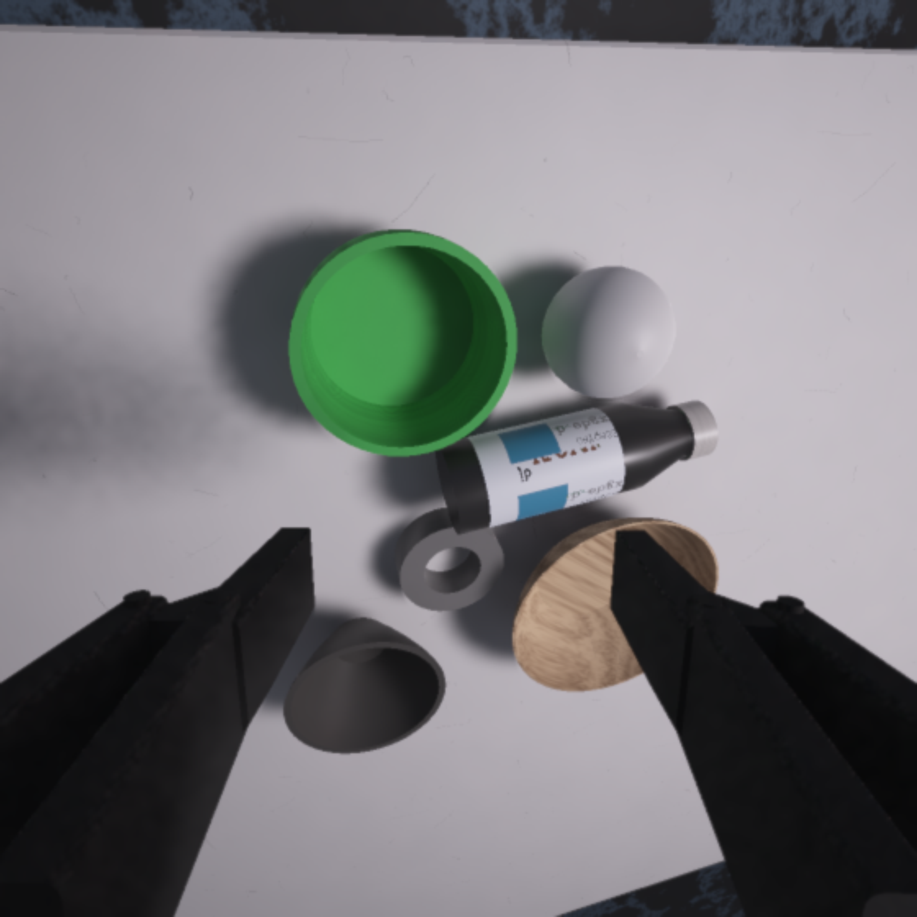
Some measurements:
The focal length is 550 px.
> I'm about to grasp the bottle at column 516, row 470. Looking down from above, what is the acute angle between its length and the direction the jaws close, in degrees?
~7°.
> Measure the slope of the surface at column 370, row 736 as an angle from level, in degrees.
~66°.
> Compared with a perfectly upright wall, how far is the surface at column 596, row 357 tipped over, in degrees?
~55°.
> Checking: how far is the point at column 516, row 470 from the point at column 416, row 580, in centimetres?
~9.0cm.
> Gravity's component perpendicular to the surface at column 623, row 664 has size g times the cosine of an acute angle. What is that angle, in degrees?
~61°.
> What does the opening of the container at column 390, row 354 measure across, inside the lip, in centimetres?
~8.1cm.
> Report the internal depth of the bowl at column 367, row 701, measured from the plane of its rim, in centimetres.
~4.0cm.
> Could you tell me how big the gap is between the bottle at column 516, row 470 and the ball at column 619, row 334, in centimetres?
~1.4cm.
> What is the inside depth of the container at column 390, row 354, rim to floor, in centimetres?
~3.5cm.
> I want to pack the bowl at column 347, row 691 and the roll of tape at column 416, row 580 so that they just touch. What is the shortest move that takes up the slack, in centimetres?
~1.7cm.
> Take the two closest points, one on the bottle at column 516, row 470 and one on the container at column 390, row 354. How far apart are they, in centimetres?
~1.1cm.
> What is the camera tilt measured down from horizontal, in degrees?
~58°.
